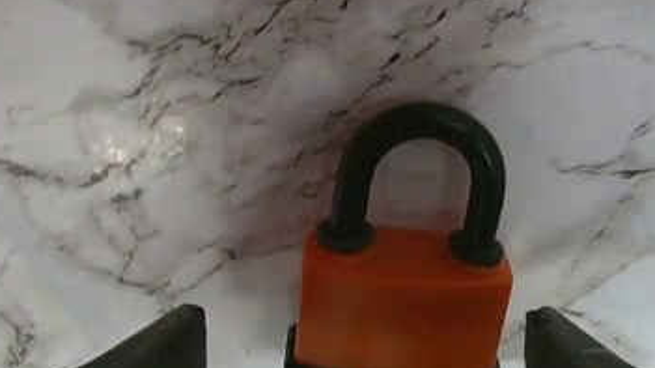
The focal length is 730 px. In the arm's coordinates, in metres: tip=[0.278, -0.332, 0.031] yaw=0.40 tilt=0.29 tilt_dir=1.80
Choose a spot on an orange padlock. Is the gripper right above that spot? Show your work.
Orange padlock: pixel (394, 340)
Where the gripper would land: (365, 315)
Offset right in the picture: about 0.005 m
Offset up in the picture: about 0.000 m
Picture right, in the arm's axes = (cos(yaw), sin(yaw)) = (cos(0.40), sin(0.40)) = (0.921, 0.389)
Picture up, in the arm's axes = (-sin(yaw), cos(yaw)) = (-0.389, 0.921)
Move = offset right * picture right + offset up * picture up = 0.005 * (0.921, 0.389) + 0.000 * (-0.389, 0.921) = (0.005, 0.002) m
Goal = tip + move = (0.278, -0.332) + (0.005, 0.002) = (0.283, -0.330) m
Distance to move = sqrt(0.005^2 + 0.002^2) = 0.005 m
Lined up (within 0.02 m)? 0.005 < 0.02, so yes
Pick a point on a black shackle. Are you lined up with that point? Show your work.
Black shackle: pixel (344, 234)
Where the gripper would land: (365, 315)
Offset right in the picture: about -0.004 m
Offset up in the picture: about 0.017 m
Picture right, in the arm's axes = (cos(yaw), sin(yaw)) = (cos(0.40), sin(0.40)) = (0.921, 0.389)
Picture up, in the arm's axes = (-sin(yaw), cos(yaw)) = (-0.389, 0.921)
Move = offset right * picture right + offset up * picture up = -0.004 * (0.921, 0.389) + 0.017 * (-0.389, 0.921) = (-0.010, 0.014) m
Goal = tip + move = (0.278, -0.332) + (-0.010, 0.014) = (0.268, -0.318) m
Distance to move = sqrt((-0.010)^2 + 0.014^2) = 0.017 m
Lined up (within 0.02 m)? 0.017 < 0.02, so yes
